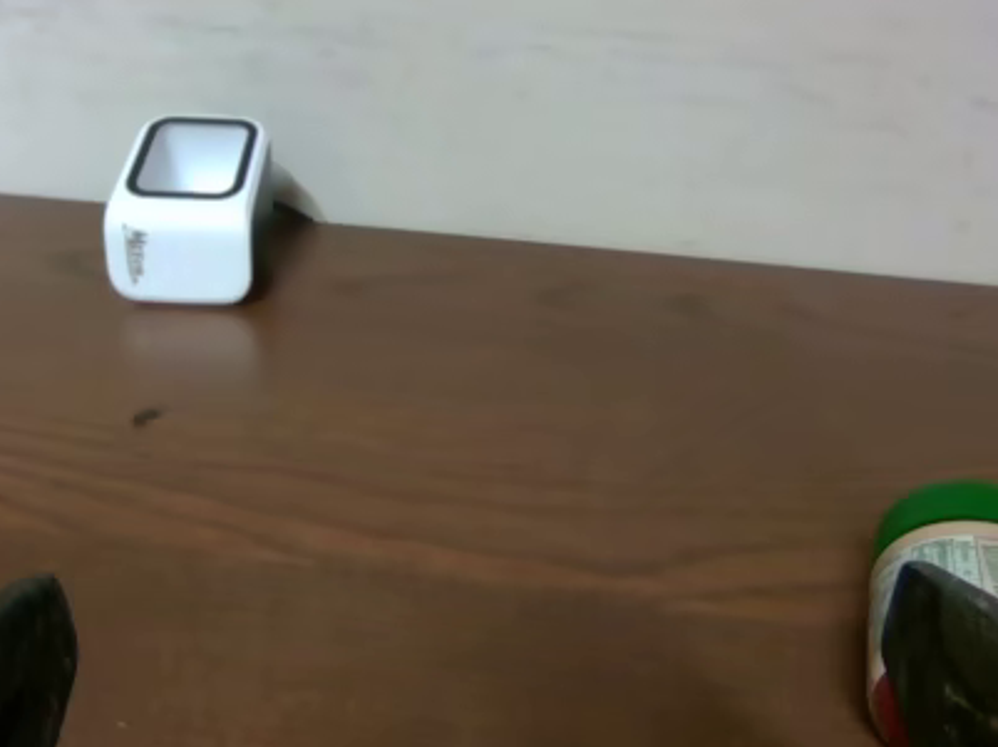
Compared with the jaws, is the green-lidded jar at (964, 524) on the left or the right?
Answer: right
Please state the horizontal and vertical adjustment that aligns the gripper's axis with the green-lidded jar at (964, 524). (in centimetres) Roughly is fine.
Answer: 17 right and 10 down
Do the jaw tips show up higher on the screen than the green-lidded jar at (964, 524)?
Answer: no
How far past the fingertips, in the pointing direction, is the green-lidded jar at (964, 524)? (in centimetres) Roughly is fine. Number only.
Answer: 15
